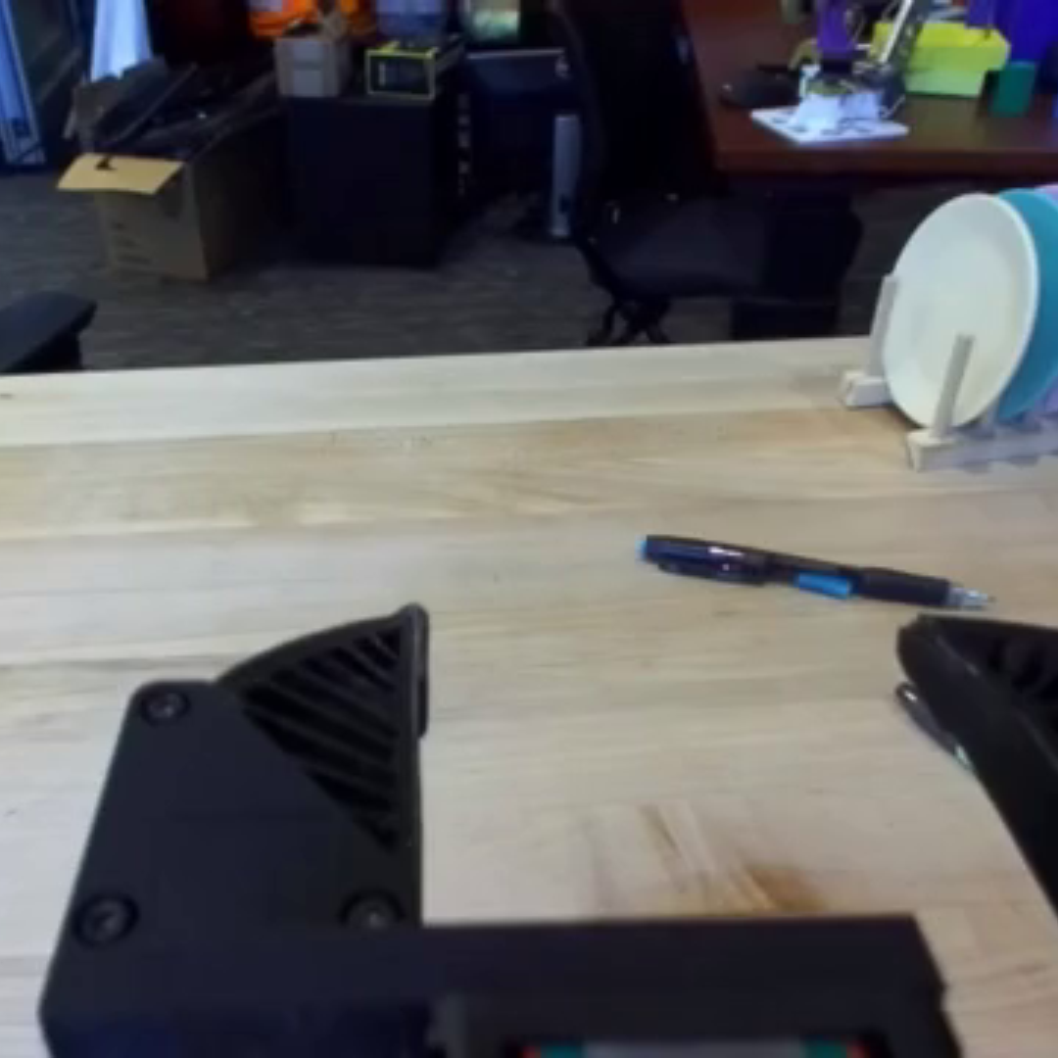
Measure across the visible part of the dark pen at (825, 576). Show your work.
Physical size ≈ 13.8 cm
Edge pixels: (642, 550), (991, 601)
Size in the image = √((991 - 642)² + (601 - 550)²) = 353 px
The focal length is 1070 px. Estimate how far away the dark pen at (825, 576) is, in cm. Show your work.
Distance = focal length × physical size / size in the image = 1070 × 13.8 / 353 = 41.8 cm
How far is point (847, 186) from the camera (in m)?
1.30
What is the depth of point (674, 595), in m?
0.44
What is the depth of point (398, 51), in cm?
246.6
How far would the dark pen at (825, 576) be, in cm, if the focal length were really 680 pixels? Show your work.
Distance = focal length × physical size / size in the image = 680 × 13.8 / 353 = 26.6 cm
